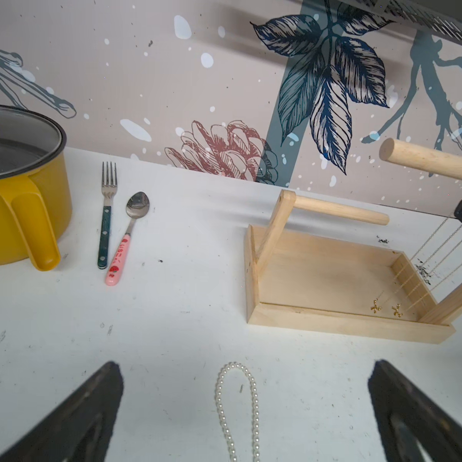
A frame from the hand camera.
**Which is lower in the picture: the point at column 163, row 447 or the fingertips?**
The point at column 163, row 447 is lower in the picture.

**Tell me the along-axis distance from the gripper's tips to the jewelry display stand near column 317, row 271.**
About 0.298 meters.

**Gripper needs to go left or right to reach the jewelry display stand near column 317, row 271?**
That's right.

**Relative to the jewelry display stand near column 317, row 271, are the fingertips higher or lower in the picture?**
The fingertips are lower in the picture.

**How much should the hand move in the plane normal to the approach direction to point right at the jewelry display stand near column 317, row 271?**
It's 0.124 meters to the right and 0.175 meters down in the gripper's frame.

